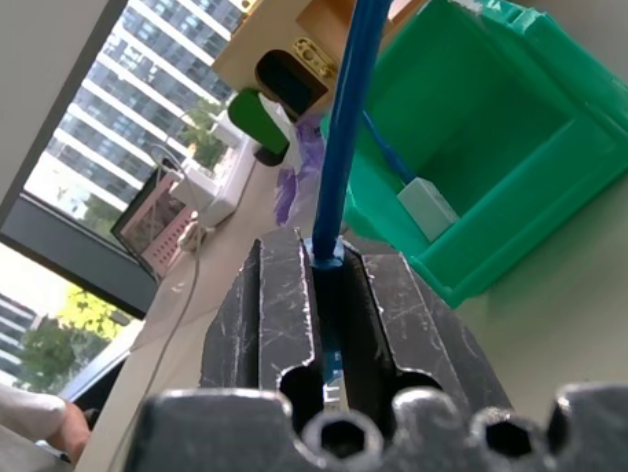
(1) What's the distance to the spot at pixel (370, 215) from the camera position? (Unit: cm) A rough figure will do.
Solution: 26
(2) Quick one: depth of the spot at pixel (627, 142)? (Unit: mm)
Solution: 211
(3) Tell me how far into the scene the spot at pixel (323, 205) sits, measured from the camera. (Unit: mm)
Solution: 84
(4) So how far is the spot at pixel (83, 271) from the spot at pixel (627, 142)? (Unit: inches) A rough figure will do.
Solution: 43
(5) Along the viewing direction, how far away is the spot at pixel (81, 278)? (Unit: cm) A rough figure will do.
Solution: 110
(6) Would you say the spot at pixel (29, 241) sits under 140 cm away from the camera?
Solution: yes
